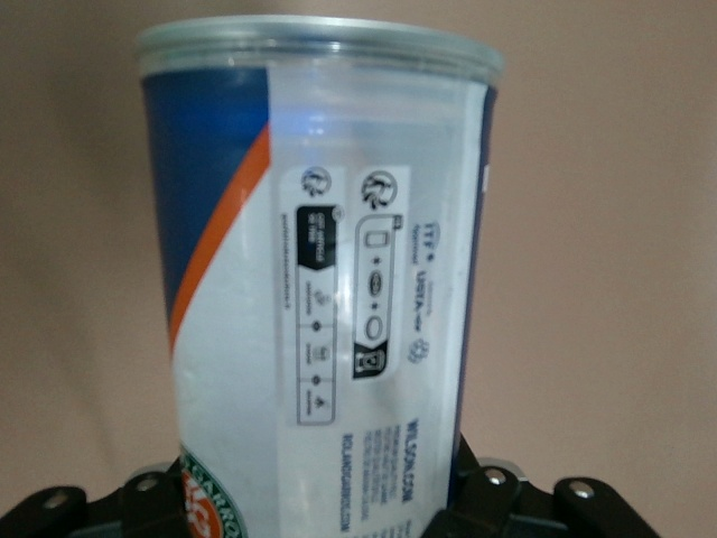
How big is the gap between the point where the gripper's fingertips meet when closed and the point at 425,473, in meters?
0.070

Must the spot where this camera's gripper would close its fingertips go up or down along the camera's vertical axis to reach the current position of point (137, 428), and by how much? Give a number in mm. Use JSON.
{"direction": "down", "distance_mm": 40}

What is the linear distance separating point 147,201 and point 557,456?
0.336 meters

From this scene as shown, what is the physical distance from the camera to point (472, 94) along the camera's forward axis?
86mm

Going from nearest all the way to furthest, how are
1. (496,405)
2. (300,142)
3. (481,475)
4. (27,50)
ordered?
(300,142) → (481,475) → (27,50) → (496,405)

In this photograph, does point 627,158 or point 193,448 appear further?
point 627,158

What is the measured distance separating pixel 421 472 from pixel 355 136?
75 millimetres

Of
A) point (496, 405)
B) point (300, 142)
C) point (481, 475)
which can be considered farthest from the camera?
point (496, 405)

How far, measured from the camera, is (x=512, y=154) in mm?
299

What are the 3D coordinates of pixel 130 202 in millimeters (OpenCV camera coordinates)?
(-134, -40, 250)

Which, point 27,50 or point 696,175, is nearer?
point 27,50

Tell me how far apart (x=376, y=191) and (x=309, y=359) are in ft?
0.112

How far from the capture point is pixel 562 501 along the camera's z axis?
99 millimetres

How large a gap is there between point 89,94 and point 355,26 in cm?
22.3

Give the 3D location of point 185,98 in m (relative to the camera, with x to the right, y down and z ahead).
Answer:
(-0.031, -0.031, 0.077)

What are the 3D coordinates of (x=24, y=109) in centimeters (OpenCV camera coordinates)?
(-17.9, -8.6, 22.8)

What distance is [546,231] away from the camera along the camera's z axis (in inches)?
12.14

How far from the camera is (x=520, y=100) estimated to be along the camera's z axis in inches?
11.61

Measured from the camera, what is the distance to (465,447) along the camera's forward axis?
130mm

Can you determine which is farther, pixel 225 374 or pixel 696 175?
pixel 696 175

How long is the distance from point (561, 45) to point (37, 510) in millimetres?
356

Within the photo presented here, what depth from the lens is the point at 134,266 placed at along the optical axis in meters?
0.256

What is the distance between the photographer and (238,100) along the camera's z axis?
7.3 centimetres

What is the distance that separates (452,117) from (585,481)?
0.093 m

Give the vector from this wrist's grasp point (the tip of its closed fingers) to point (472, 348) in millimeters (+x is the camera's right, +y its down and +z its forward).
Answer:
(89, -5, 141)

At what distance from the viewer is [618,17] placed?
29.2cm

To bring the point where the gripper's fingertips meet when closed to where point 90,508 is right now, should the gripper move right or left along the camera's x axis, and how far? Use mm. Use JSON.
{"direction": "left", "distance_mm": 55}
